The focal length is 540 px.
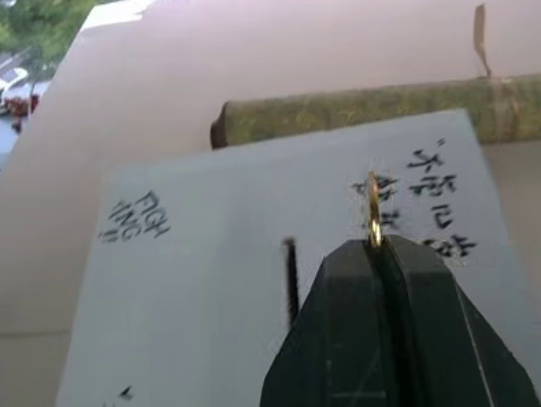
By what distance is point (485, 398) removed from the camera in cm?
5.7

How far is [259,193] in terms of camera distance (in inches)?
5.53

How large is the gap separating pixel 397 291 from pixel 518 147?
28.1 cm

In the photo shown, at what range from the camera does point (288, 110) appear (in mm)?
371

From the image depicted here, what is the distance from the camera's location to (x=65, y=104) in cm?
48.4

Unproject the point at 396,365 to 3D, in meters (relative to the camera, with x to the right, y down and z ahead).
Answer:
(0.015, 0.020, 0.064)

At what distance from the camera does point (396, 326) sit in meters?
0.068

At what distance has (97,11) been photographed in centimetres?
61.5

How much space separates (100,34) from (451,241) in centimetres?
51.8

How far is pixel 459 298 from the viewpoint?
0.069 metres

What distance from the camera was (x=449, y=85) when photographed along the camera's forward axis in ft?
1.044

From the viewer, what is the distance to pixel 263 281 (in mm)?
140

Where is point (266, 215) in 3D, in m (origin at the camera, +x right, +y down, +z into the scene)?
(-0.001, 0.003, 0.136)

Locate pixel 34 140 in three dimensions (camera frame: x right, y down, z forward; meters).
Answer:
(-0.189, -0.050, 0.456)
